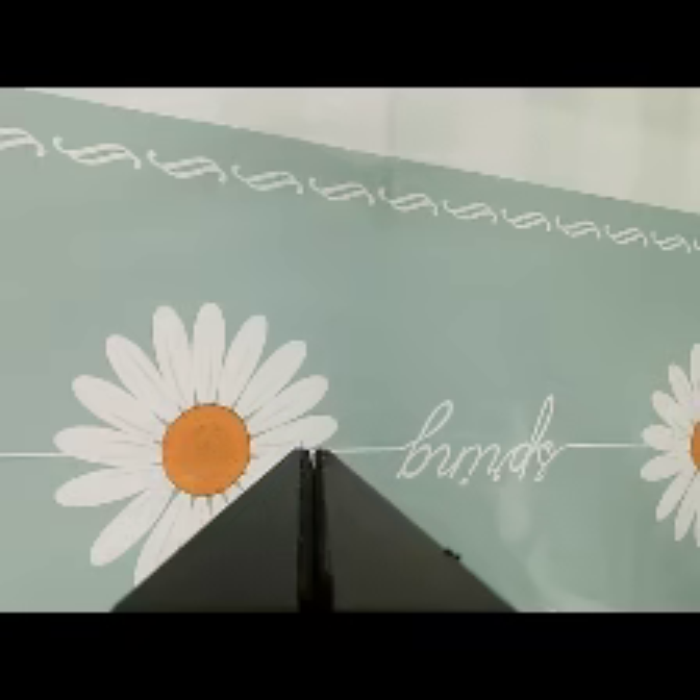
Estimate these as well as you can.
Which one's nearer, the spot at pixel column 329, row 389 or the spot at pixel column 682, row 407?
Answer: Closer: the spot at pixel column 329, row 389
Is the spot at pixel column 685, row 514 nearer the camera than the spot at pixel column 282, row 195, or is it the reverse?
Answer: Should be the spot at pixel column 282, row 195.
Is the spot at pixel column 420, row 354 at less than 80 centimetres from the camera? Yes or no?
Answer: yes
For this image, determine the depth of the spot at pixel column 39, row 589. Round it.
Answer: Depth: 28 centimetres.
From this vantage point, how far off is the spot at pixel column 464, row 223? Round it.
Answer: Close to 36 centimetres.
